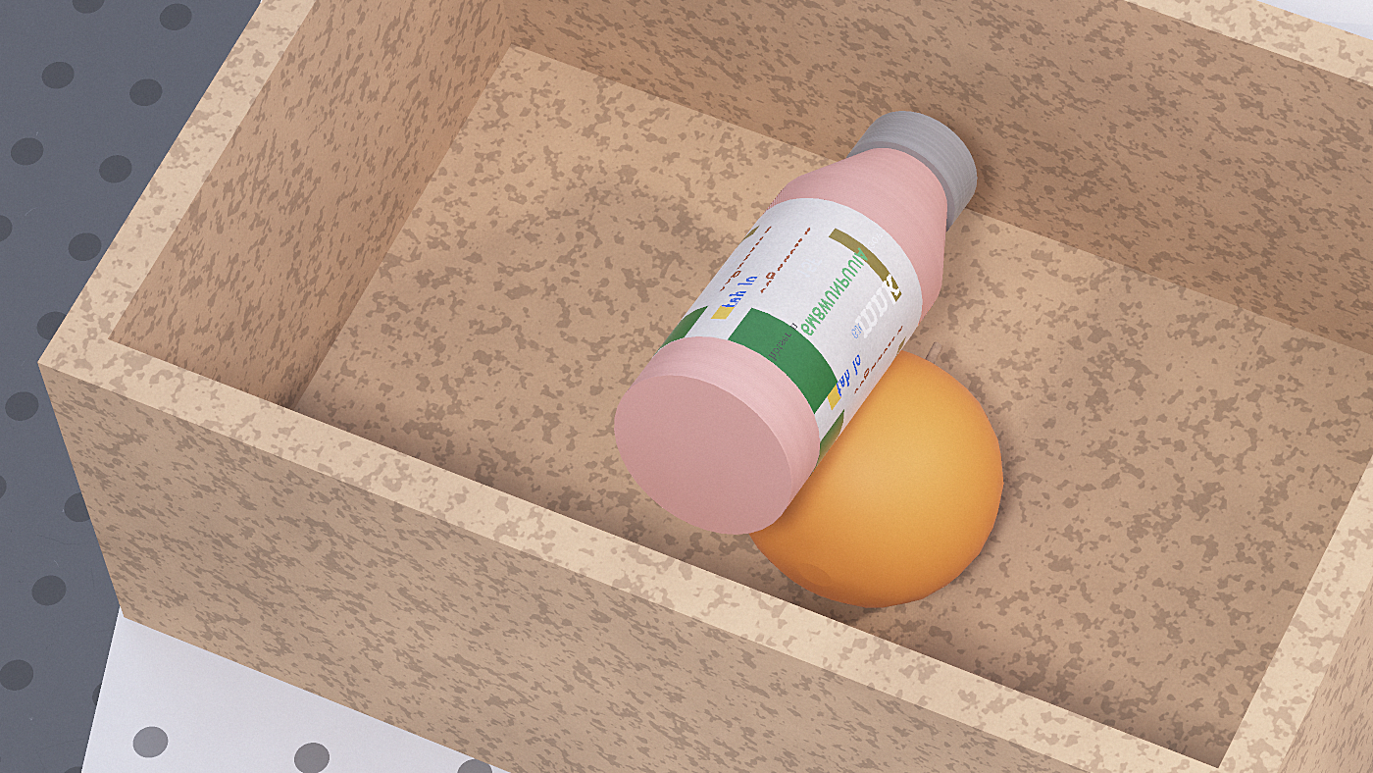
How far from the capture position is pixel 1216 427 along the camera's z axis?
1.457m

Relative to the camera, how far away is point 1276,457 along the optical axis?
4.760 ft

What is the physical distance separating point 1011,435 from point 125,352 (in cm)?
23.4

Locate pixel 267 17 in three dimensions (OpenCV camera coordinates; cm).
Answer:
(-9.9, -8.7, 140.1)

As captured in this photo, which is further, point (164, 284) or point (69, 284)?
point (69, 284)

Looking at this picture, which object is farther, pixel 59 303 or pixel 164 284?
pixel 59 303

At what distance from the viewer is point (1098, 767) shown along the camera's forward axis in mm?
1279

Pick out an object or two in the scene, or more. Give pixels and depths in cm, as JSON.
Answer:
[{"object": "bottle", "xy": [796, 329], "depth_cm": 134.8}]

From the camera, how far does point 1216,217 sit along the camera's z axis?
1.444m

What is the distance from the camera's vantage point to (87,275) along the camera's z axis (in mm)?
2604

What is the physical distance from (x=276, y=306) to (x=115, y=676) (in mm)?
99

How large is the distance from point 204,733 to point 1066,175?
0.252m

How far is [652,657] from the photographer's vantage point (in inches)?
52.52

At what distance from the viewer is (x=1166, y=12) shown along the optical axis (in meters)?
1.380

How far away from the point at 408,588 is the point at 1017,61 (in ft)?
0.656

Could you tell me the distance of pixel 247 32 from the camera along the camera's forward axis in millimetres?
1399

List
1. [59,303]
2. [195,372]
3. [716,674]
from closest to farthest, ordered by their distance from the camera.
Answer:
[716,674] → [195,372] → [59,303]

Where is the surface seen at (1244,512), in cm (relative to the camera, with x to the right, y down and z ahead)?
(13.6, 3.1, 144.4)
